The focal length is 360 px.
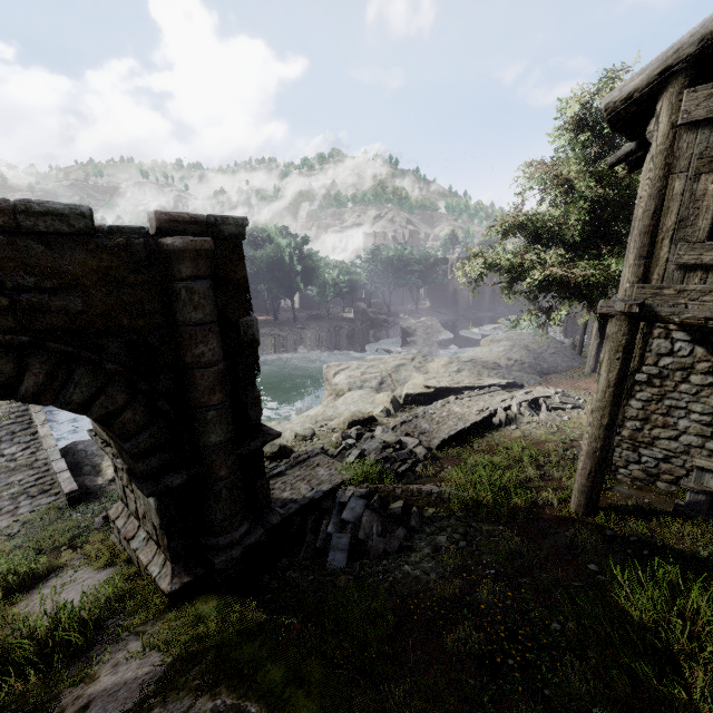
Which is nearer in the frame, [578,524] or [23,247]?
[23,247]

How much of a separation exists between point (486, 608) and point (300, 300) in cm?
6530

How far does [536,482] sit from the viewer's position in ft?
27.3

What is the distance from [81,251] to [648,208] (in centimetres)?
795

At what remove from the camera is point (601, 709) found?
3510 millimetres

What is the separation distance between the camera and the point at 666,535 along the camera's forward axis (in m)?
5.75

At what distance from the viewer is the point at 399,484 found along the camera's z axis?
883cm

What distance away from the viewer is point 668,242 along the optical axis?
546 centimetres

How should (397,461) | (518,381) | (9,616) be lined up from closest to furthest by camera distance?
1. (9,616)
2. (397,461)
3. (518,381)

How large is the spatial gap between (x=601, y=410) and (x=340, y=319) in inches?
1952

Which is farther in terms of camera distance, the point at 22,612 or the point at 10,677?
the point at 22,612

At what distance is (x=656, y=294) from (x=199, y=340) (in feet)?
23.2

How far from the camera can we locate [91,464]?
41.7 feet

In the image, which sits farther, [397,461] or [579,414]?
[579,414]

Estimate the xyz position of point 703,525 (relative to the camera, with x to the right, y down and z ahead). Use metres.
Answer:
(6.10, 2.97, 6.27)

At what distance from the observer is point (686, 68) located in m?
4.93

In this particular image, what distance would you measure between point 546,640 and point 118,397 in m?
6.21

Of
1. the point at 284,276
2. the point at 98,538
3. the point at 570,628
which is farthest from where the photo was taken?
the point at 284,276

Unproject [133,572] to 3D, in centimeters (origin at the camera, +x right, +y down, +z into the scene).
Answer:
(-404, 390, 644)

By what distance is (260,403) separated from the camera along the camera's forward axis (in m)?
6.46

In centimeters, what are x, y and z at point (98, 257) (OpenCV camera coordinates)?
(-316, -121, 437)

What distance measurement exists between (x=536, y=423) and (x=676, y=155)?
9795 millimetres

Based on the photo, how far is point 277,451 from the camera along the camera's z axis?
11320 millimetres
